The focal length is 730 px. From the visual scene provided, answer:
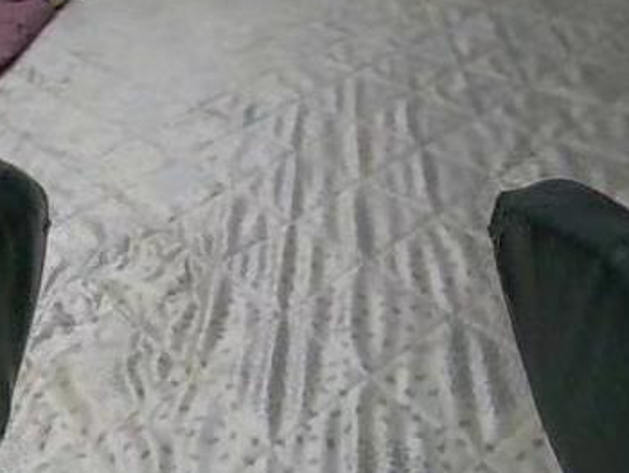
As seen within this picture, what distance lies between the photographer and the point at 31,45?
1.118 m

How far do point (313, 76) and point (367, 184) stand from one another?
0.253 m

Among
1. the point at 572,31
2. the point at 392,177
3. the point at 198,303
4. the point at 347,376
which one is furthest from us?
the point at 572,31

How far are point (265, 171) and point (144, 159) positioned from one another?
149 millimetres

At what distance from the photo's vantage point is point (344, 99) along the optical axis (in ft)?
2.865

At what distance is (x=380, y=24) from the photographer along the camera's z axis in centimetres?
103.5

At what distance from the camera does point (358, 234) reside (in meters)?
0.677

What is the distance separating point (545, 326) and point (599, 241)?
1.7 cm

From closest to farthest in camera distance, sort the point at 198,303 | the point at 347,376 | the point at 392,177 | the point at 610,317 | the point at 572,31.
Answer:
1. the point at 610,317
2. the point at 347,376
3. the point at 198,303
4. the point at 392,177
5. the point at 572,31

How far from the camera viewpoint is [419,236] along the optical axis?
669 mm

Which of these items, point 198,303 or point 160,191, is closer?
point 198,303

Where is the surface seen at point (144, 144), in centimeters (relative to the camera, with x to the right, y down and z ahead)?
(-20.0, -10.8, 84.2)

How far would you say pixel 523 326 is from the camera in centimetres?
10.4

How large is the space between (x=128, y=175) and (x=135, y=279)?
179mm

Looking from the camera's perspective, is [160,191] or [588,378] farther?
[160,191]

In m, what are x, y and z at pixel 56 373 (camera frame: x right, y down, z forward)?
(-0.206, 0.110, 0.576)

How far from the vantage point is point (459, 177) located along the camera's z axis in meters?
0.734

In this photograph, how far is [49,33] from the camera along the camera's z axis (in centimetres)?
115.1

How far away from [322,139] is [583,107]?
0.277 metres

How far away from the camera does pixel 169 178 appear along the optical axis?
0.779 metres

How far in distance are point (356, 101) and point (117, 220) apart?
12.53 inches

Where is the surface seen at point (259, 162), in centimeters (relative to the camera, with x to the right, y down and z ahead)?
(-5.9, -7.9, 78.6)

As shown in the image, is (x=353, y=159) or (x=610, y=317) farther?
(x=353, y=159)
